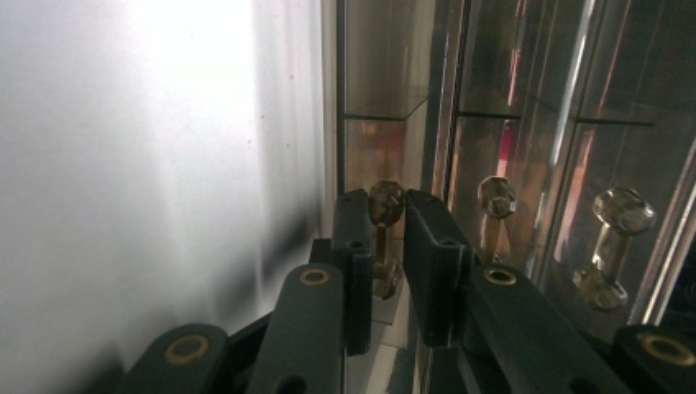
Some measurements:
Does the surface at (148, 325) sit beyond the 20 mm mark from the camera?
Options: No | Yes
-> Yes
Depth of the surface at (524, 145) from the viewer?
Options: 174 mm | 90 mm
-> 90 mm
Can you estimate how far the surface at (460, 151) is from the surface at (255, 271)?
Options: 248 mm | 505 mm | 122 mm | 60 mm
-> 60 mm
Determine the distance from the surface at (148, 325) to the surface at (396, 233).
Options: 178 mm | 66 mm | 292 mm | 109 mm
-> 66 mm
Where along the depth axis is the surface at (255, 271), counting from the camera?
Options: 149 mm | 82 mm | 270 mm | 45 mm
-> 82 mm
Can you tell how far the surface at (560, 219) is from the camera?
Options: 26 mm | 92 mm | 49 mm | 172 mm
-> 92 mm
The surface at (460, 151) is how far from the camera?
Options: 206 mm | 94 mm | 453 mm | 43 mm
-> 94 mm
